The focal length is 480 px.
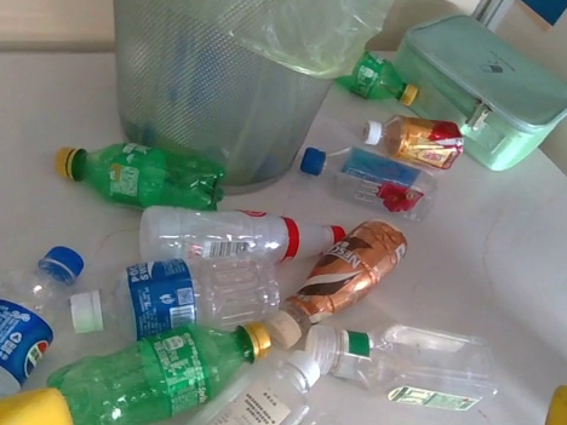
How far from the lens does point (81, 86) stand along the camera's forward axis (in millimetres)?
582

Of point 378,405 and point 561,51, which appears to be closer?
point 378,405

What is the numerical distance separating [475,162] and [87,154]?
0.533m

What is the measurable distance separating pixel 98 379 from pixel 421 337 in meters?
0.263

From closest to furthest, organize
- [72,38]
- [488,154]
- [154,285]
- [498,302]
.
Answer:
[154,285], [498,302], [72,38], [488,154]

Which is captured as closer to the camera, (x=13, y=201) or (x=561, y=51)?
(x=13, y=201)

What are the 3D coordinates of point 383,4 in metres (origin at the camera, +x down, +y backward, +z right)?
(-0.161, -0.372, 0.077)

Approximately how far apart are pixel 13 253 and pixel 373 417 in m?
0.343

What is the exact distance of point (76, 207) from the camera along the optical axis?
46.5 cm

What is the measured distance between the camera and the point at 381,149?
644 mm

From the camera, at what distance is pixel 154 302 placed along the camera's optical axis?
0.356 meters

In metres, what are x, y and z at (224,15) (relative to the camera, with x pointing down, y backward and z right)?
(-0.145, -0.357, -0.043)

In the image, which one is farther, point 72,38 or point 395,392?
point 72,38

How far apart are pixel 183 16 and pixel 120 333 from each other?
24.9cm

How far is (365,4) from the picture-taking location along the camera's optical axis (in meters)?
0.359

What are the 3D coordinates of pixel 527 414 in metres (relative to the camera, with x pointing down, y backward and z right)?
(0.197, -0.443, 0.238)

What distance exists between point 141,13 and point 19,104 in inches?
8.92

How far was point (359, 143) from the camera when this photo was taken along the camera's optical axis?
65.6cm

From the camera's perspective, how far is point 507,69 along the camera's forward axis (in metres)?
0.739

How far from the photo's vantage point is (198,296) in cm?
37.2

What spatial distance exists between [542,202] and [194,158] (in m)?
0.515

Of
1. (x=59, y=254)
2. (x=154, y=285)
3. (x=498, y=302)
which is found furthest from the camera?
(x=498, y=302)

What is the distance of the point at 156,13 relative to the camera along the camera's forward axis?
15.13 inches
